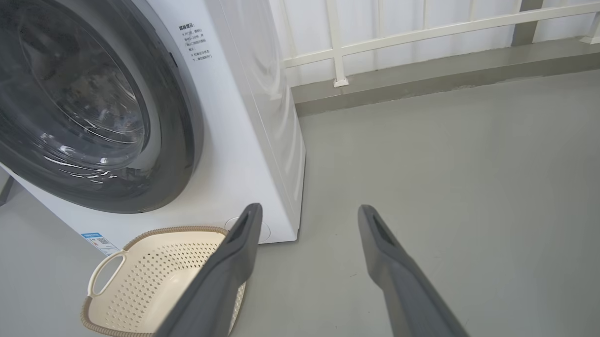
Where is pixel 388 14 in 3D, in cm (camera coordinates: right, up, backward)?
(36.3, 63.2, -97.6)

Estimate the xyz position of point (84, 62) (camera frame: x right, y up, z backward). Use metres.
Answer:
(-0.349, 0.172, -0.380)

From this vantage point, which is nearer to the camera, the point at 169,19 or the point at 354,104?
the point at 169,19

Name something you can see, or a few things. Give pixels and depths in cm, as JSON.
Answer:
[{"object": "white railing", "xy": [429, 32], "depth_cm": 98.5}]

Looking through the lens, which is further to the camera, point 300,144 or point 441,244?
point 300,144

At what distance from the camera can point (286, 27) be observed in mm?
1009

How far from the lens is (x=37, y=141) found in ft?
1.459

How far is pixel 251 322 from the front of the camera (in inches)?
18.30

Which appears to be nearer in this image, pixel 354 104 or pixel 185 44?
pixel 185 44

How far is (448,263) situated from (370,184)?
0.919 feet

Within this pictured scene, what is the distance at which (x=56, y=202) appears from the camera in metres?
0.547

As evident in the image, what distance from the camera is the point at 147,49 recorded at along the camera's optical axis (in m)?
0.293

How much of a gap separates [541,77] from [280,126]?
1091mm

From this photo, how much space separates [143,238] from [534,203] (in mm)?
882

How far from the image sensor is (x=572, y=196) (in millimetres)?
498

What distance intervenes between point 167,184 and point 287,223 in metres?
0.254

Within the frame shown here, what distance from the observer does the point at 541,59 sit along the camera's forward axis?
0.899 m

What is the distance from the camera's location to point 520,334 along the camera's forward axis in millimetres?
344
